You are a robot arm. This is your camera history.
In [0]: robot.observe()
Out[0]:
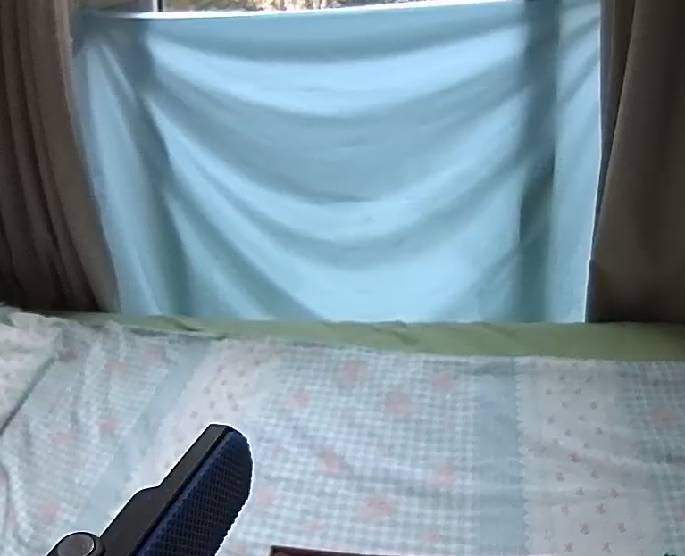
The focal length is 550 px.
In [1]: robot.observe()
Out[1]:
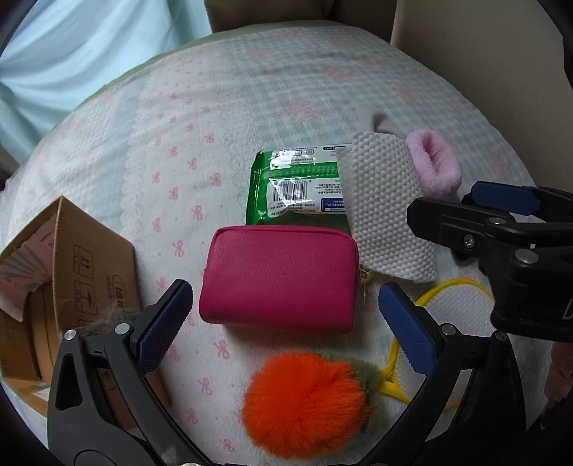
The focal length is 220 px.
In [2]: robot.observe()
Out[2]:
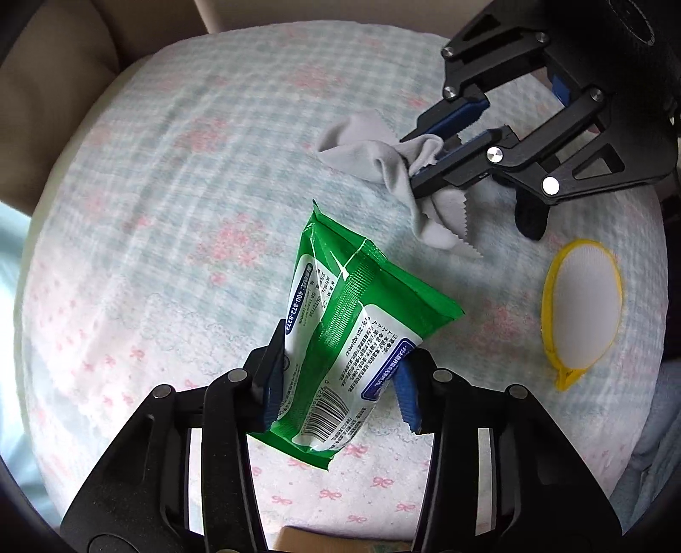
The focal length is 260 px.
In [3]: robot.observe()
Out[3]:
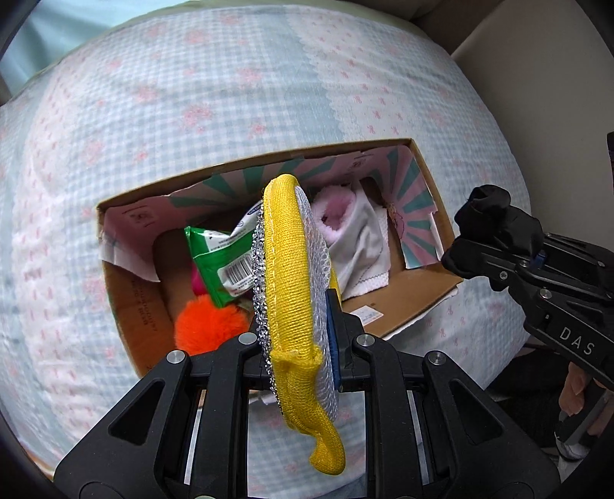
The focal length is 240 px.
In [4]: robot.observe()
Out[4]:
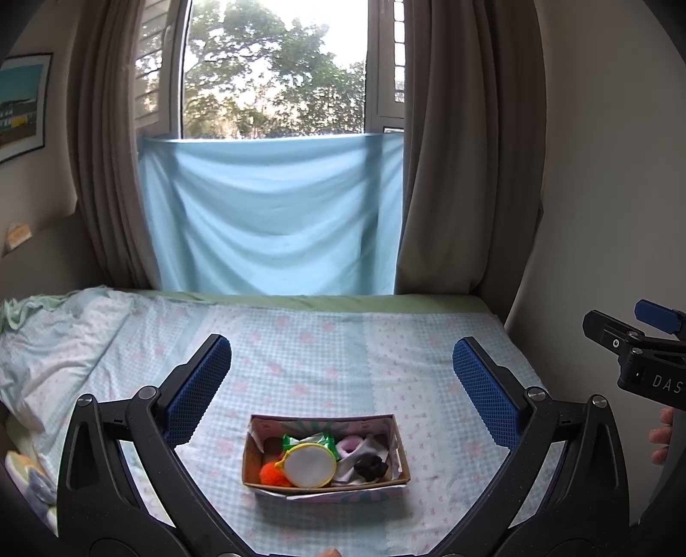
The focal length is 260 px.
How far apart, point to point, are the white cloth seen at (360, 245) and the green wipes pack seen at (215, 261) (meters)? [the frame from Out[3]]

Somewhere around 0.14 m.

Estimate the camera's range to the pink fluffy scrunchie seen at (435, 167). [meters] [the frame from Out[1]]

Around 0.15 m.

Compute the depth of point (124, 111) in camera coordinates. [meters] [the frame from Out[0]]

1.27 m or so.

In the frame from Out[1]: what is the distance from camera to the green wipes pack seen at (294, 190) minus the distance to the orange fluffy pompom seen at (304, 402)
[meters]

Just about 0.09 m.

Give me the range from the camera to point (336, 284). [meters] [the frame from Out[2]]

It's roughly 0.10 m from the lens.

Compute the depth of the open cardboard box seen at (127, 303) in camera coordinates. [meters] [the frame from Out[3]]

Estimated at 0.14 m.

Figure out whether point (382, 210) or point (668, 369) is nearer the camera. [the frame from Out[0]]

Point (668, 369) is closer to the camera.

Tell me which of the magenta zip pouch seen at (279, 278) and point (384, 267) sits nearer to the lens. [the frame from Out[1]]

The magenta zip pouch seen at (279, 278).

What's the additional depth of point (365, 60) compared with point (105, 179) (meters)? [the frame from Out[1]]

Roughly 0.07 m farther from the camera.

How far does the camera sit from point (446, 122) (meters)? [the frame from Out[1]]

0.22 m, roughly.

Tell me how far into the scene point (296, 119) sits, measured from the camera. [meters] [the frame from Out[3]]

It's roughly 0.30 m from the lens.

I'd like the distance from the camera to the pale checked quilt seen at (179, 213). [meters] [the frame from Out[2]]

I'd say 0.18 m.

